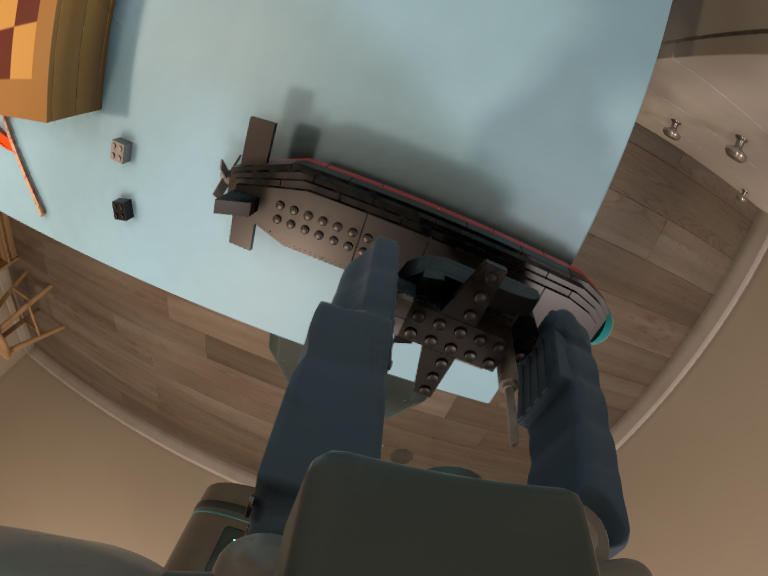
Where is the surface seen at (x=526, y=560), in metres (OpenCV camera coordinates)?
(0.013, 0.025, 0.025)

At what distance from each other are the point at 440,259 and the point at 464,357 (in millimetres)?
40

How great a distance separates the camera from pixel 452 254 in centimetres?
17.6

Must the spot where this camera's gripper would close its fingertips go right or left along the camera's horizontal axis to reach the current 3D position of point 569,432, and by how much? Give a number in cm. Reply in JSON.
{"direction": "right", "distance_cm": 5.2}

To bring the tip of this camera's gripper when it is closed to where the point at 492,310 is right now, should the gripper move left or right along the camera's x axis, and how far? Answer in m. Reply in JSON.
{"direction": "right", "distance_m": 0.038}

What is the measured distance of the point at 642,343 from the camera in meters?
1.027

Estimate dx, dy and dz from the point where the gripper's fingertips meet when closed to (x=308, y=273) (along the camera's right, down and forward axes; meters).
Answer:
(-0.053, -0.005, 0.095)

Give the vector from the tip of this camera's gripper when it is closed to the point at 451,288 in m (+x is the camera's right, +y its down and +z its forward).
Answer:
(0.023, 0.005, -0.016)

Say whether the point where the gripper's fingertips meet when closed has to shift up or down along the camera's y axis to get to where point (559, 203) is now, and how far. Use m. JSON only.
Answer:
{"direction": "up", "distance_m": 0.044}

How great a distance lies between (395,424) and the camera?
141.2 cm

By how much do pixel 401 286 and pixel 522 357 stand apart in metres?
0.059

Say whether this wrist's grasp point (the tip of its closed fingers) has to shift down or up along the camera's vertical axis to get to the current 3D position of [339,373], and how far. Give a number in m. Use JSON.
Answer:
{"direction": "down", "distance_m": 0.022}

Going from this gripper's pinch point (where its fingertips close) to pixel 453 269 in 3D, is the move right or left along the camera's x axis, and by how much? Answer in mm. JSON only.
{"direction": "right", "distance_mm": 25}

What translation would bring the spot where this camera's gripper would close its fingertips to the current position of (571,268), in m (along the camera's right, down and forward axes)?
(0.104, -0.006, 0.040)

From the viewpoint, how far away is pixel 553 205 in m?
0.193

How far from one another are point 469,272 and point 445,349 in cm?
3.3

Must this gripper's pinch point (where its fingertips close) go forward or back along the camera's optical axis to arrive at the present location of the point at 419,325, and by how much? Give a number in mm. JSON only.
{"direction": "back", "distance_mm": 20}

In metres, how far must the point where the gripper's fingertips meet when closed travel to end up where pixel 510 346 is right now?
0.056

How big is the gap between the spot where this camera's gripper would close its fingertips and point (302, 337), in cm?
14.7

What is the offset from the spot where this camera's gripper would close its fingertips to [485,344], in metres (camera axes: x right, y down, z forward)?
(0.034, 0.025, -0.023)
